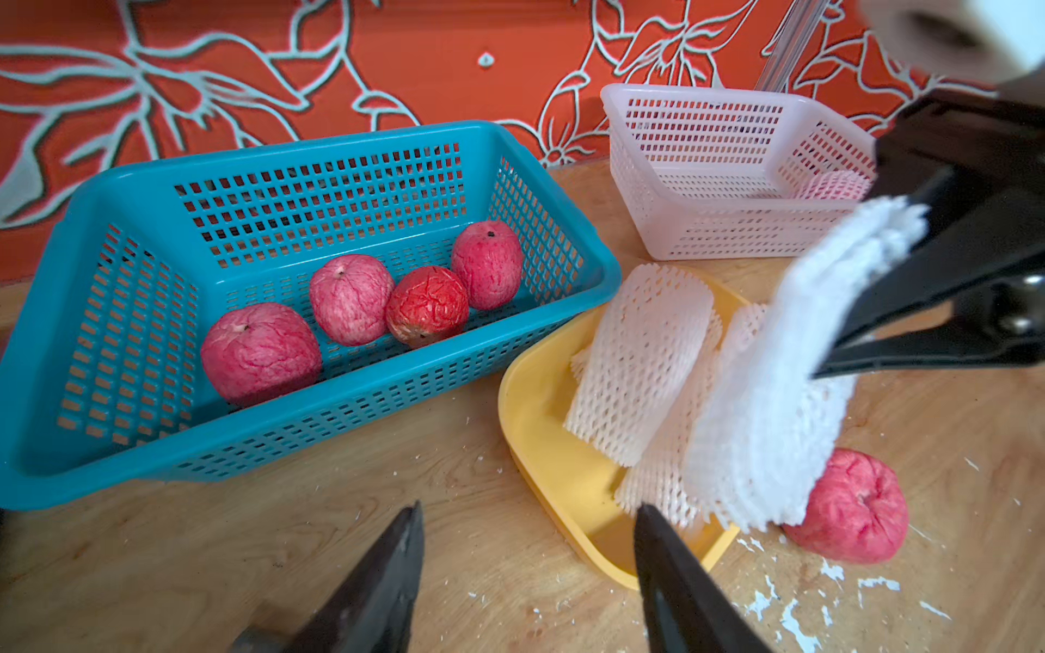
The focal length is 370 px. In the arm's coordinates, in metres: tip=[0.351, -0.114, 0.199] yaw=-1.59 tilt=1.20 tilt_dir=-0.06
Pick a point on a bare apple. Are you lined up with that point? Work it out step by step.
Bare apple: pixel (859, 509)
Where the gripper would land if lowered straight down: (505, 605)
Offset right in the image: about 0.217 m
Offset up in the image: about 0.039 m
Image right, in the arm's axes = (cos(yaw), sin(yaw)) = (cos(-1.59), sin(-1.59)) = (-0.019, -1.000)
Image up, in the arm's axes = (-sin(yaw), cos(yaw)) = (1.000, -0.019)
Move = offset right * image right + offset up * image up = 0.217 * (-0.019, -1.000) + 0.039 * (1.000, -0.019) = (0.035, -0.218) m
New position = tip + move = (0.351, -0.114) + (0.035, -0.218) = (0.386, -0.332) m
Length of the move = sqrt(0.035^2 + (-0.218)^2) = 0.221 m
Lined up (within 0.02 m)? 0.221 >= 0.02, so no
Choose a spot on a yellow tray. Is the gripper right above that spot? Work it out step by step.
Yellow tray: pixel (542, 429)
Where the gripper would land if lowered straight down: (505, 605)
Offset right in the image: about 0.026 m
Offset up in the image: about 0.109 m
Image right, in the arm's axes = (cos(yaw), sin(yaw)) = (cos(-1.59), sin(-1.59)) = (-0.019, -1.000)
Image up, in the arm's axes = (-sin(yaw), cos(yaw)) = (1.000, -0.019)
Move = offset right * image right + offset up * image up = 0.026 * (-0.019, -1.000) + 0.109 * (1.000, -0.019) = (0.109, -0.028) m
New position = tip + move = (0.351, -0.114) + (0.109, -0.028) = (0.460, -0.142) m
Length of the move = sqrt(0.109^2 + (-0.028)^2) = 0.113 m
Lined up (within 0.02 m)? 0.113 >= 0.02, so no
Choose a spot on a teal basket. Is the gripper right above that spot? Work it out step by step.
Teal basket: pixel (316, 152)
Where the gripper would land if lowered straight down: (505, 605)
Offset right in the image: about -0.189 m
Offset up in the image: about 0.303 m
Image right, in the arm's axes = (cos(yaw), sin(yaw)) = (cos(-1.59), sin(-1.59)) = (-0.019, -1.000)
Image up, in the arm's axes = (-sin(yaw), cos(yaw)) = (1.000, -0.019)
Move = offset right * image right + offset up * image up = -0.189 * (-0.019, -1.000) + 0.303 * (1.000, -0.019) = (0.307, 0.183) m
New position = tip + move = (0.351, -0.114) + (0.307, 0.183) = (0.658, 0.069) m
Length of the move = sqrt(0.307^2 + 0.183^2) = 0.357 m
Lined up (within 0.02 m)? 0.357 >= 0.02, so no
